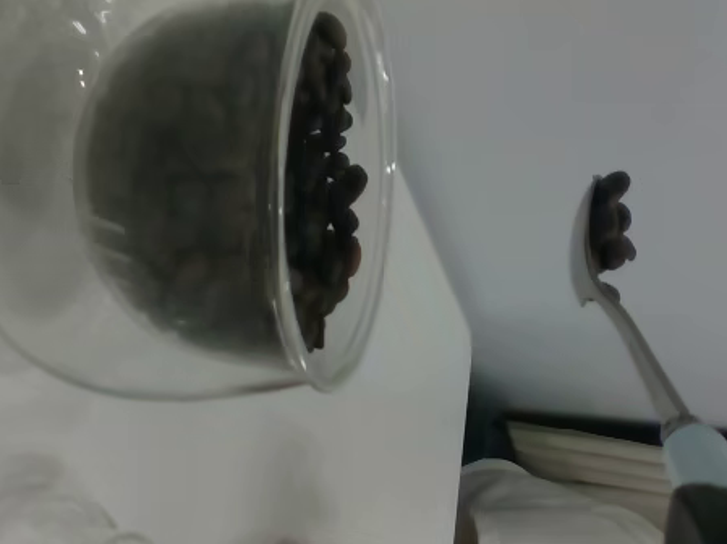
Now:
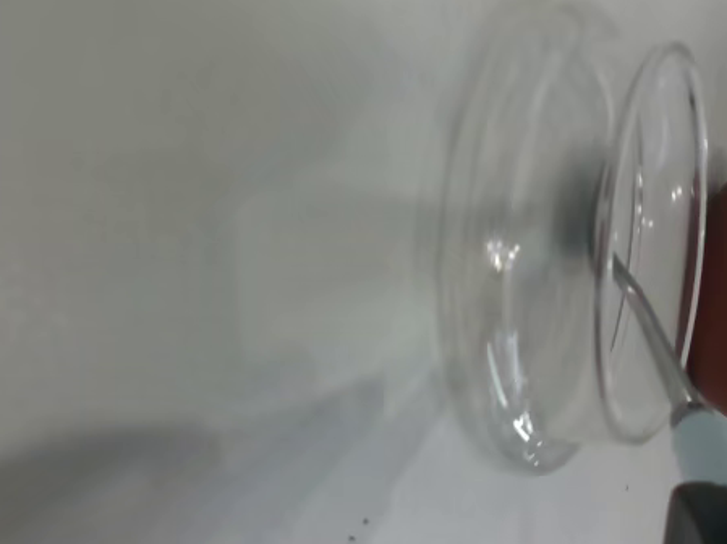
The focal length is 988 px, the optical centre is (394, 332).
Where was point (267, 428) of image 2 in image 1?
out of view
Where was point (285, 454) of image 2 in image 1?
out of view
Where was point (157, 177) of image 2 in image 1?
out of view
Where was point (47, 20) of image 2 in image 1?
out of view
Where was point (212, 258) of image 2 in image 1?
out of view
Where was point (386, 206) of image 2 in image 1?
out of view
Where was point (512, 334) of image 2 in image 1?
out of view
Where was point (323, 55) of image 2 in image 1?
out of view
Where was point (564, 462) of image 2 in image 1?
out of view
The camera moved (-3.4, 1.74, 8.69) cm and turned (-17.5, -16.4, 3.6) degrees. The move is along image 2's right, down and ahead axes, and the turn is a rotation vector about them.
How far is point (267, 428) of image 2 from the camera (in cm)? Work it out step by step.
Match in image 1: out of view, so can't triangulate
Depth by eye ~ 12.1 cm
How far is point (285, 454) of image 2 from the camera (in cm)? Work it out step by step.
Match in image 1: out of view, so can't triangulate
Depth by eye ~ 12.6 cm
